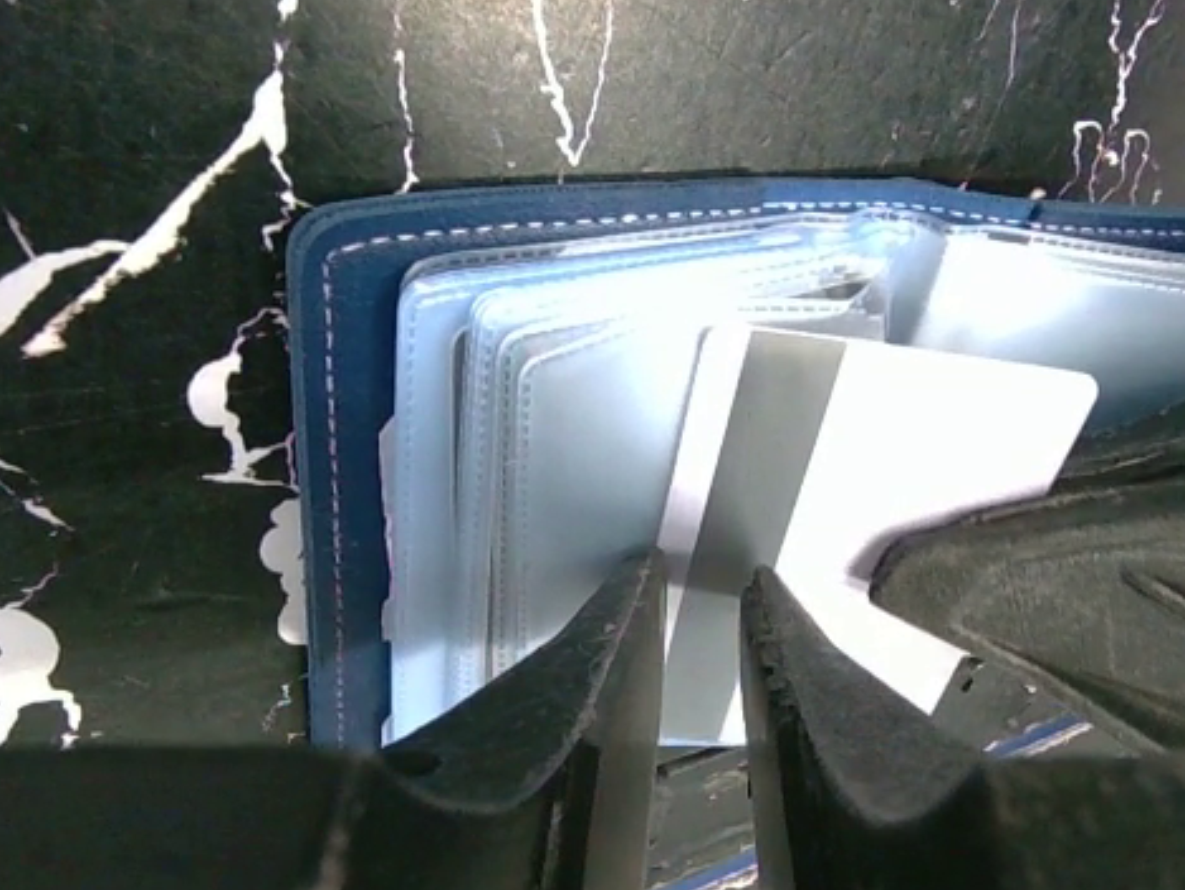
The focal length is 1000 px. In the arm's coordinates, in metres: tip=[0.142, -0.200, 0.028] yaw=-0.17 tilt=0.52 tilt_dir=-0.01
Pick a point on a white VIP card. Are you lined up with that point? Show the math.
White VIP card: pixel (824, 446)
Where the gripper would land: (692, 570)
Offset right in the picture ≈ 0.020 m
Offset up in the picture ≈ 0.022 m
Picture right, in the arm's axes = (cos(yaw), sin(yaw)) = (cos(-0.17), sin(-0.17)) = (0.986, -0.169)
Picture up, in the arm's axes = (-sin(yaw), cos(yaw)) = (0.169, 0.986)
Move = offset right * picture right + offset up * picture up = 0.020 * (0.986, -0.169) + 0.022 * (0.169, 0.986) = (0.023, 0.018) m
Goal = tip + move = (0.142, -0.200) + (0.023, 0.018) = (0.165, -0.182) m
Distance to move = sqrt(0.023^2 + 0.018^2) = 0.029 m
Lined up (within 0.02 m)? 0.029 >= 0.02, so no
